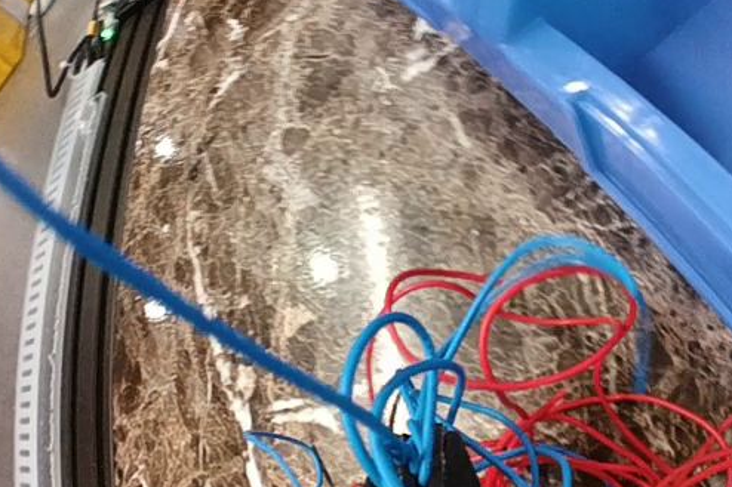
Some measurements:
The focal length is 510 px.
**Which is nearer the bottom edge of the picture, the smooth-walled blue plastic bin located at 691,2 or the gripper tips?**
the gripper tips

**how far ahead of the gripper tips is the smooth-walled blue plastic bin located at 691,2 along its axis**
11.2 centimetres

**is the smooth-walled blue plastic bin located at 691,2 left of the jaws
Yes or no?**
no

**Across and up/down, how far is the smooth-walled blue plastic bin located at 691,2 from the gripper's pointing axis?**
right 9.9 centimetres / up 8.3 centimetres

